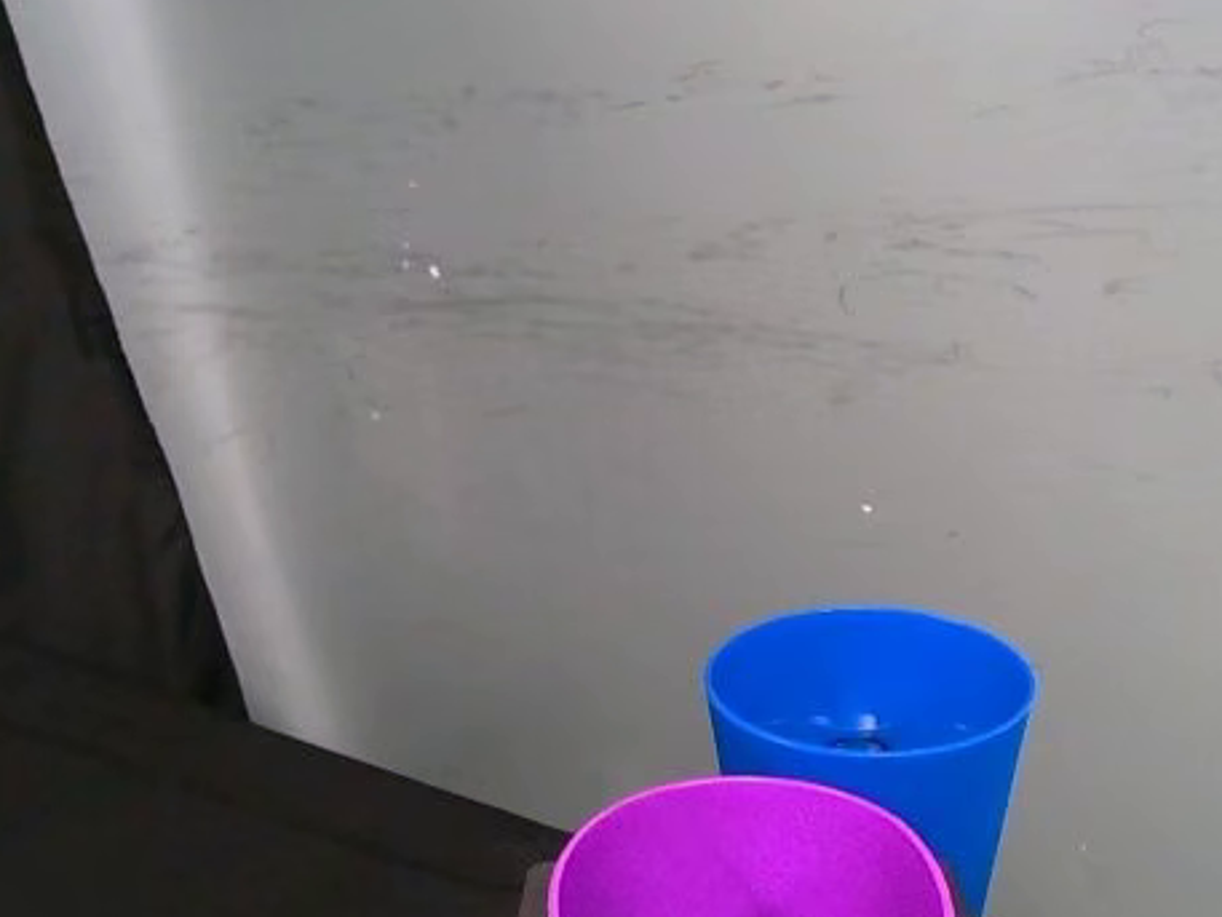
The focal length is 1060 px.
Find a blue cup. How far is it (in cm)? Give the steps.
Location: (899, 709)
Opposite edges: (736, 634), (1012, 788)
Size in pixels = √((1012 - 736)² + (788 - 634)²) = 316 px
Actual size ≈ 6.2 cm
Depth = focal length × actual size / size in pixels = 1060 × 6.2 / 316 = 20.8 cm
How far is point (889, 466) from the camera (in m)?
0.624
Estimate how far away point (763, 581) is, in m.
0.701
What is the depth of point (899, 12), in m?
0.526
